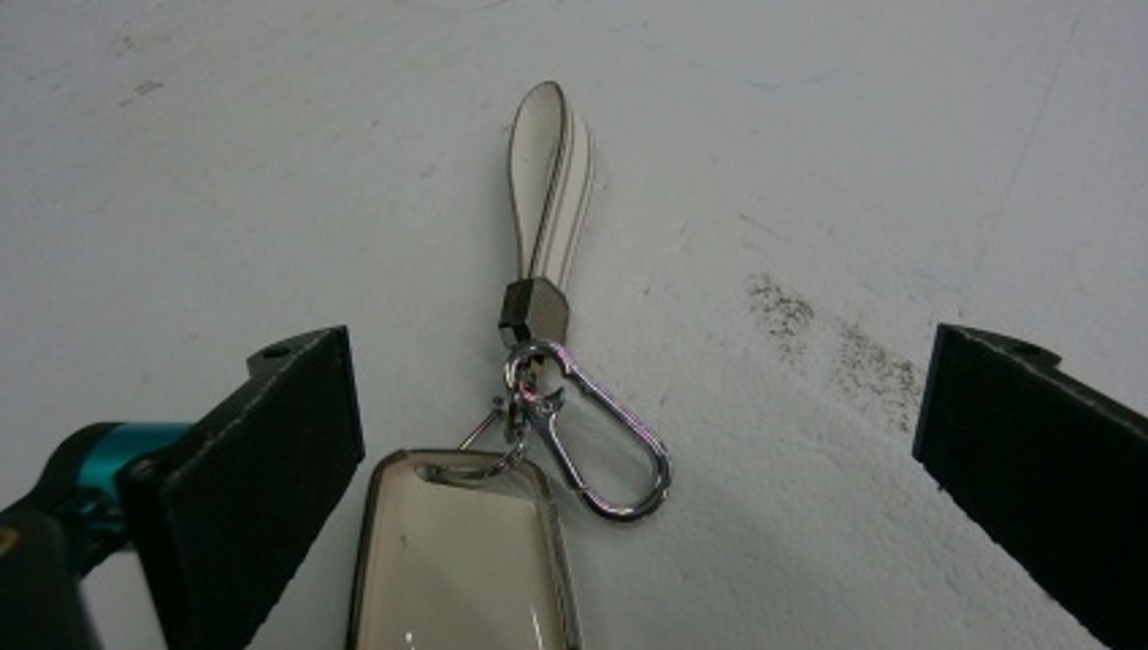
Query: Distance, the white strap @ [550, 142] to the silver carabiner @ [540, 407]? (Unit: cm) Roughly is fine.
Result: about 8 cm
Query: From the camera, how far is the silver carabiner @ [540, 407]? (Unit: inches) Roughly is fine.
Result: about 5 in
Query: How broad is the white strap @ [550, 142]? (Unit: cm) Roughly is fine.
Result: about 2 cm
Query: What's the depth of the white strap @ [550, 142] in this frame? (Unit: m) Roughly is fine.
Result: about 0.17 m
